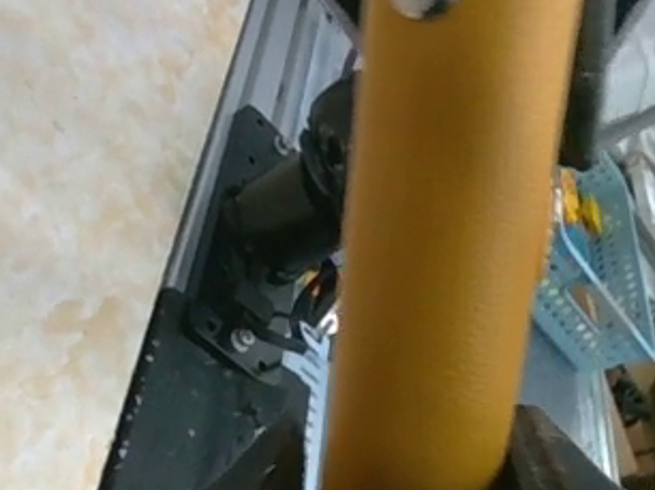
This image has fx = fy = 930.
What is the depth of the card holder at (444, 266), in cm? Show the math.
Actual size ≈ 2.1 cm
Edges: (346, 228), (546, 250)
Size in the image = √((546 − 346)² + (250 − 228)²) = 201 px
Distance = focal length × actual size / size in the image = 930 × 2.1 / 201 = 9.7 cm
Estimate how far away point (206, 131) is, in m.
0.57
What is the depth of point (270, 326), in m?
0.53
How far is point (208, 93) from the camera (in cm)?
59.5
